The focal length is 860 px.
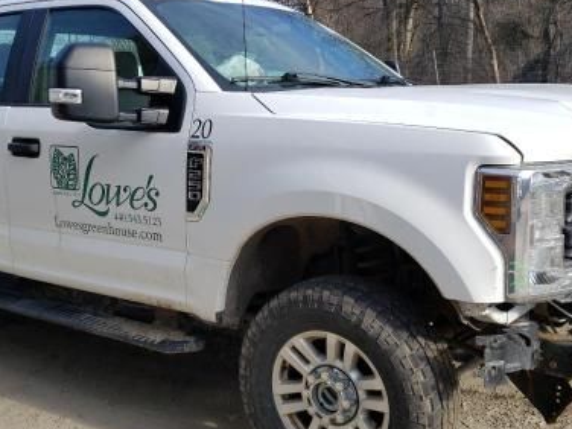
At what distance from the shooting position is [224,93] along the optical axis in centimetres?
379

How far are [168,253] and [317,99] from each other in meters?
1.01

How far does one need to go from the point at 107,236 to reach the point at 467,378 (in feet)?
7.17

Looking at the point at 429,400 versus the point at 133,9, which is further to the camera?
the point at 133,9

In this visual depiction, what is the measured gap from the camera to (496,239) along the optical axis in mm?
3043

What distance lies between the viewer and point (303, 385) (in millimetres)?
3526

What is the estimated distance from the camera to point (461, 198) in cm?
307

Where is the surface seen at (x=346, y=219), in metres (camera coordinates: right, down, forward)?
(0.23, 0.02, 3.35)

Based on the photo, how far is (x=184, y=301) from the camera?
394 cm

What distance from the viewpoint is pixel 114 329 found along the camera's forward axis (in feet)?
14.0

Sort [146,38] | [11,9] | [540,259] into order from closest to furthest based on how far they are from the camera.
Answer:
[540,259] → [146,38] → [11,9]

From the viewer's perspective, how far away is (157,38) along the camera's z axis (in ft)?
13.5

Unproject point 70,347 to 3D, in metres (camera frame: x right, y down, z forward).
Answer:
(-1.43, 0.88, 5.65)

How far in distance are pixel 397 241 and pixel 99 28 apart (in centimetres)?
217

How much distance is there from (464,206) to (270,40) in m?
1.84

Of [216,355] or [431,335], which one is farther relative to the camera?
[216,355]

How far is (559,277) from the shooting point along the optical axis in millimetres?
3160

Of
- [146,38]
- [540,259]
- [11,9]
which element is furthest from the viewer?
[11,9]

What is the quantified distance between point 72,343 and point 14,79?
1882 millimetres

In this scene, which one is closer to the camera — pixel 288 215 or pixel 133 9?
pixel 288 215

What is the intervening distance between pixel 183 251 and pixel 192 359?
1689 millimetres

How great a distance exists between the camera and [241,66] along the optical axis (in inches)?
161

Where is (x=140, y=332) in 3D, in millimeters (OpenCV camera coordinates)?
(-713, 578, 4191)
